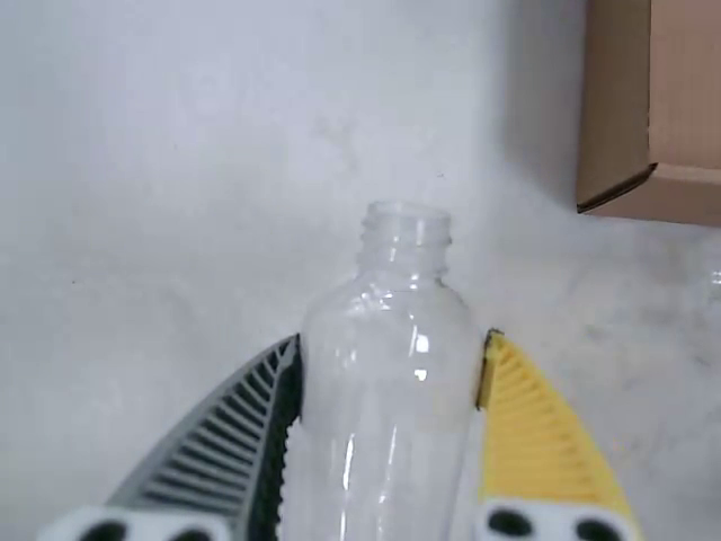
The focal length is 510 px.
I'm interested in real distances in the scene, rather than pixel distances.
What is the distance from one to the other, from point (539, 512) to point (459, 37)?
193 millimetres

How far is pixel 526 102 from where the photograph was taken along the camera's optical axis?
0.685 ft

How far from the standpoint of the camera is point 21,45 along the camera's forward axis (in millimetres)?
214

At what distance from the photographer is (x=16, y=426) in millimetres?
190

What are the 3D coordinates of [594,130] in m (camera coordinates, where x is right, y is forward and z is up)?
(0.086, 0.190, 0.053)

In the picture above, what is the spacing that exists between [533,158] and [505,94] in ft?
0.097

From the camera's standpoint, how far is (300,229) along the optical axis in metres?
0.201

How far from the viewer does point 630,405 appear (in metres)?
0.191

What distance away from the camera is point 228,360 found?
194 mm

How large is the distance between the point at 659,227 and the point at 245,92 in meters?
0.175

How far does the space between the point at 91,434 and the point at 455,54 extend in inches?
8.14

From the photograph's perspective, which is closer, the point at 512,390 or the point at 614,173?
the point at 512,390

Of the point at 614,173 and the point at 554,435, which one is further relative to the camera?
the point at 614,173

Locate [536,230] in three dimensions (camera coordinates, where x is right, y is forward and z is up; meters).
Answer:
(0.069, 0.201, 0.016)

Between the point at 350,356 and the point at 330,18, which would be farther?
the point at 330,18

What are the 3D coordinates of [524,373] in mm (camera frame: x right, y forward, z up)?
(37, 116, -23)

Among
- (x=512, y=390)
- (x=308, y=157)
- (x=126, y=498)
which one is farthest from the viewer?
(x=308, y=157)

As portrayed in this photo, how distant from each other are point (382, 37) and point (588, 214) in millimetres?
111

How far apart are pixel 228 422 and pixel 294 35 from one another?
0.173 metres

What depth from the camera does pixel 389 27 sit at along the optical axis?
8.44 inches

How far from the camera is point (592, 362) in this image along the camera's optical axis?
0.193 meters

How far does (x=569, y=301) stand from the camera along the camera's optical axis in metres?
0.196

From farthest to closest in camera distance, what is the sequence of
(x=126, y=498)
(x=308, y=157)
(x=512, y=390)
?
(x=308, y=157) → (x=512, y=390) → (x=126, y=498)
